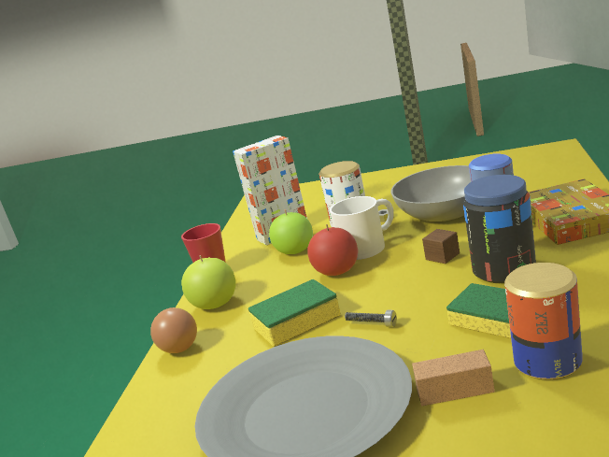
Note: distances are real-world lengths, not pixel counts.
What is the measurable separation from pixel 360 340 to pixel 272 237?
0.369 m

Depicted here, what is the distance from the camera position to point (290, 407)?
788mm

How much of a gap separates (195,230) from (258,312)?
291mm

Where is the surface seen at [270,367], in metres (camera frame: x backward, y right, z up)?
(-0.858, -0.043, -0.175)

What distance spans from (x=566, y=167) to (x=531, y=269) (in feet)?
2.043

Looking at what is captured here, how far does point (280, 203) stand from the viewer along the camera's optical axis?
1256 millimetres

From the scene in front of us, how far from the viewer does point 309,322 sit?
94.3 cm

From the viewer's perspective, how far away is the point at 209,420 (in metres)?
0.777

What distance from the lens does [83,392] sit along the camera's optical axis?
2326 millimetres

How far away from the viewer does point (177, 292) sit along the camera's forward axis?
2.912m

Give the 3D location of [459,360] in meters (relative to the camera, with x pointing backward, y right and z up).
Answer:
(-0.744, 0.170, -0.145)

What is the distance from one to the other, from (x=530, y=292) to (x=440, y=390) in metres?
0.143

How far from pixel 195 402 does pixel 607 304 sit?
0.528 meters

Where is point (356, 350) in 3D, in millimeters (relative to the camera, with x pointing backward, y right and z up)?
(-843, 64, -152)

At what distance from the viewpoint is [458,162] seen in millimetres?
1454

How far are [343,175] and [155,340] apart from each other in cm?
44.8

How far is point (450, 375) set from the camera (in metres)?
0.727

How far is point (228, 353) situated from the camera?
3.077ft
